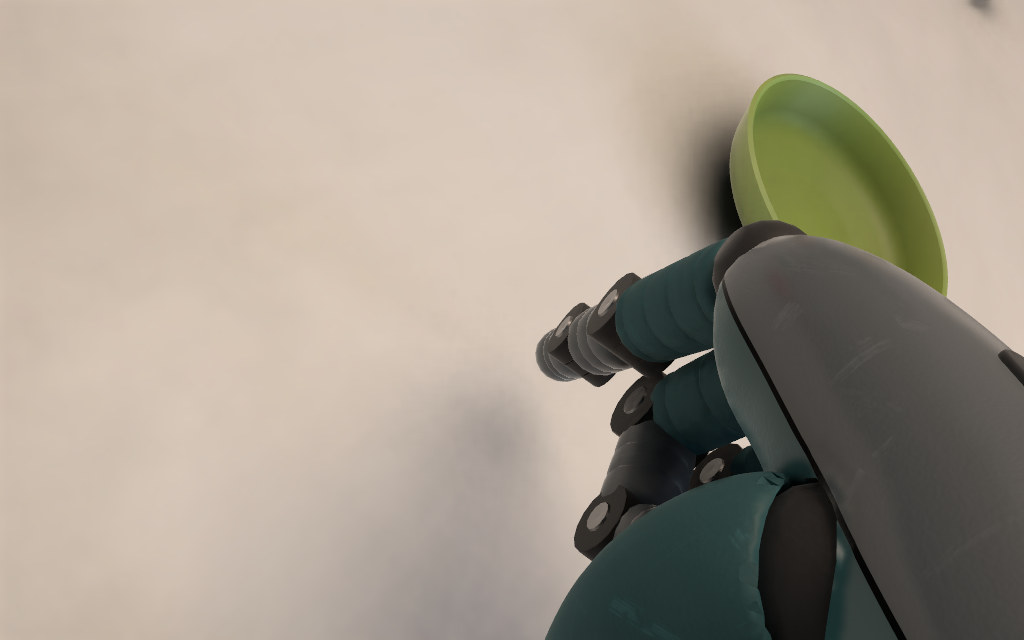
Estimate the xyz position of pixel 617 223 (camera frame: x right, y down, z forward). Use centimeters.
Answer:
(3.5, -3.2, 30.1)

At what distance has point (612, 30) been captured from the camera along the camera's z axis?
344 mm

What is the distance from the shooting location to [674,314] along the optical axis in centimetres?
15.7

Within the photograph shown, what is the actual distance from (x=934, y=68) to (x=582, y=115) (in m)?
0.294

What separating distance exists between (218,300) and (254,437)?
0.110ft

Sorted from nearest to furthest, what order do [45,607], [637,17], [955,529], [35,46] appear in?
[955,529] → [45,607] → [35,46] → [637,17]

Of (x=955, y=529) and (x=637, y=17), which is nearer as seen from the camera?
(x=955, y=529)

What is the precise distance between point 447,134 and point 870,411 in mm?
197

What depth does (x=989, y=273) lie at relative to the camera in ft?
1.456

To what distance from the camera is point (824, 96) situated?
363 millimetres

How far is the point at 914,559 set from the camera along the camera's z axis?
8.1cm

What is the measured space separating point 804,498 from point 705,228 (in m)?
0.239

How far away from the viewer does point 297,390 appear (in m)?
0.213

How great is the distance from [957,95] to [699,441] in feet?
1.391

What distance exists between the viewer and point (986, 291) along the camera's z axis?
1.425 ft

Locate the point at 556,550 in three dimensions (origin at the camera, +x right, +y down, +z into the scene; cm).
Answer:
(1.2, 6.0, 23.6)

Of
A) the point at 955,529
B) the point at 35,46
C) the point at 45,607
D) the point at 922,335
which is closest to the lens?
the point at 955,529

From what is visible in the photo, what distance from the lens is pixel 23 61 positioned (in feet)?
0.678

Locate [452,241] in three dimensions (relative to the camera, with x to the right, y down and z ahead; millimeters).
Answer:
(-17, -22, 258)

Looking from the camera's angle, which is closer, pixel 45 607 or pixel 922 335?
pixel 922 335

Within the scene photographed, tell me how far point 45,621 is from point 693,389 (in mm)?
127

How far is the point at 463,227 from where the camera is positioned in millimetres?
262

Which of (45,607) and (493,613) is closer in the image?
(45,607)
